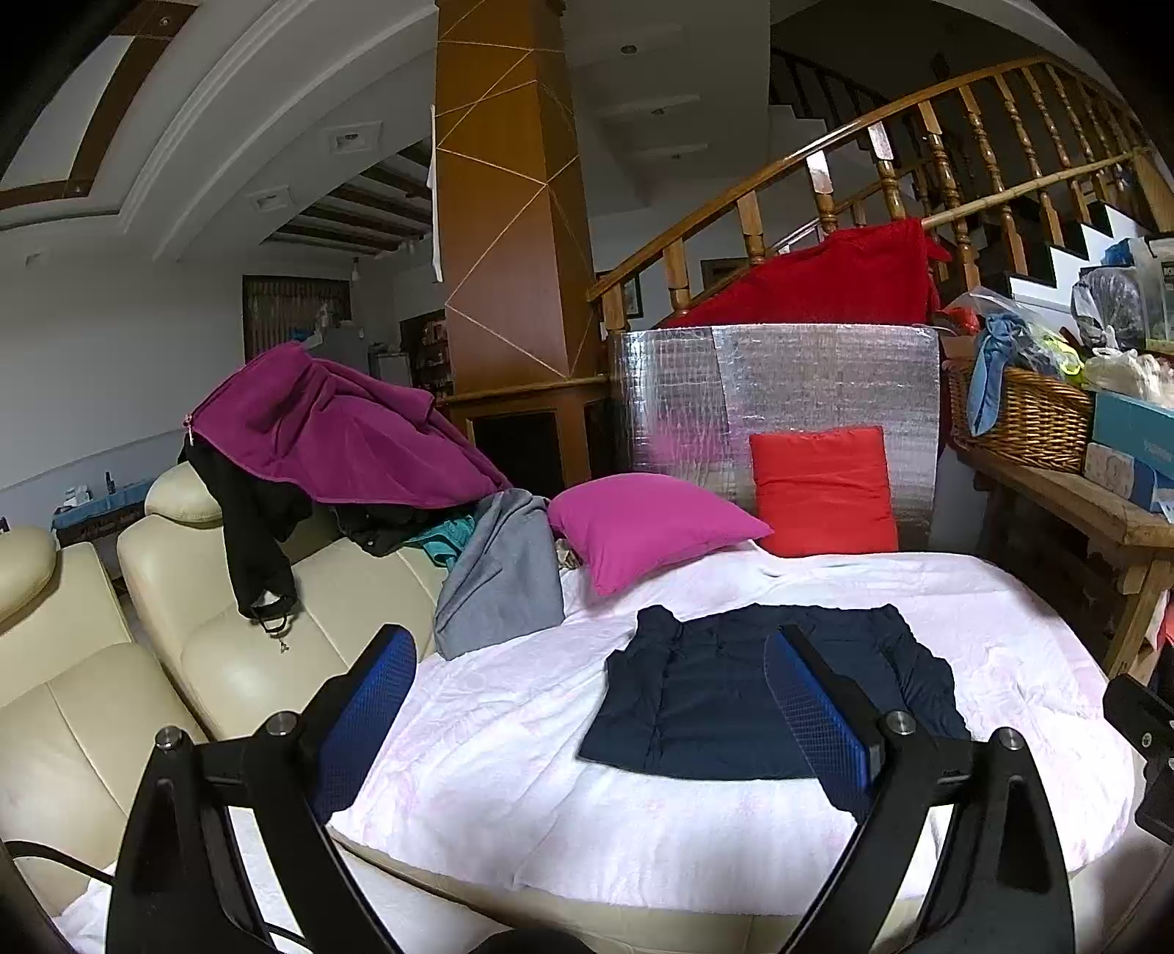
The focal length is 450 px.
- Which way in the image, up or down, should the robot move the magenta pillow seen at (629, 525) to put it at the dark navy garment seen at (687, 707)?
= down
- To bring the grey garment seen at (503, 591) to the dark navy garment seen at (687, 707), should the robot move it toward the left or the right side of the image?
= right
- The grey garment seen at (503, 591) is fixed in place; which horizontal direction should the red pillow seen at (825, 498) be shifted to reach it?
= left
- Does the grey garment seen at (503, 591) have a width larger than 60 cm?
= nope
